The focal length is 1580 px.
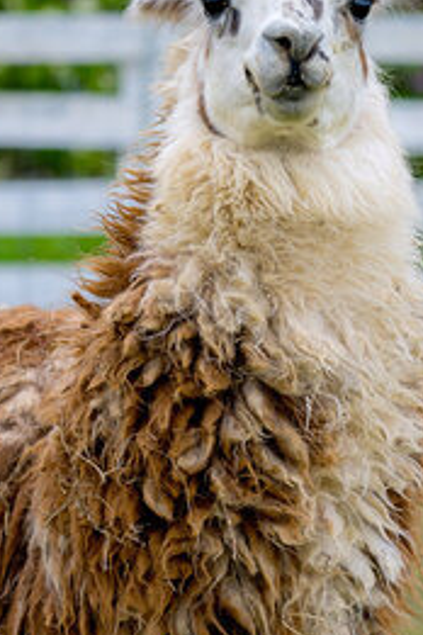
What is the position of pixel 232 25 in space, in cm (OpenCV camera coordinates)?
(3, -46, 246)

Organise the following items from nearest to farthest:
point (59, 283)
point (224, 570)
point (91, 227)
1. point (224, 570)
2. point (91, 227)
3. point (59, 283)

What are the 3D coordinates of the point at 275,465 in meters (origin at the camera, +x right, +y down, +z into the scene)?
(0.09, 0.21, 2.23)

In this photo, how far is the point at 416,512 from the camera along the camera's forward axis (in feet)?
7.97

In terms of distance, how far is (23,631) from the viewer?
2.28 metres

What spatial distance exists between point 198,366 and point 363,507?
31 cm

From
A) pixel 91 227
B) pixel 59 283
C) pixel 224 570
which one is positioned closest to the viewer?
pixel 224 570

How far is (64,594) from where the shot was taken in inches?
88.3

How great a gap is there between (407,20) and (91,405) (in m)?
4.92

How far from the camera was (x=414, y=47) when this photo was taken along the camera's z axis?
690 cm

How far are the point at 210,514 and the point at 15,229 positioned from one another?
480cm

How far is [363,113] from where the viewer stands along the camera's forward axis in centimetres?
253

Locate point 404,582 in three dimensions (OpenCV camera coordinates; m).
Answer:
(0.29, 0.39, 2.40)

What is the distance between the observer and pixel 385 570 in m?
2.33

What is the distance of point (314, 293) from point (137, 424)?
1.08 feet

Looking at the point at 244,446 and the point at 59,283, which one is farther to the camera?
the point at 59,283

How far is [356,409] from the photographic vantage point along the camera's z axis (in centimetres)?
231

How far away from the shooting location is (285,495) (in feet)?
7.31

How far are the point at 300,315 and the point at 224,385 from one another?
163 mm

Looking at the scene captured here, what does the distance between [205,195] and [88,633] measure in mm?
662

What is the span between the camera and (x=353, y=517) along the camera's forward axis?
2.30m

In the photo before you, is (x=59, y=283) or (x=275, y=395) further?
(x=59, y=283)

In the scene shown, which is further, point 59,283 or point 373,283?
point 59,283
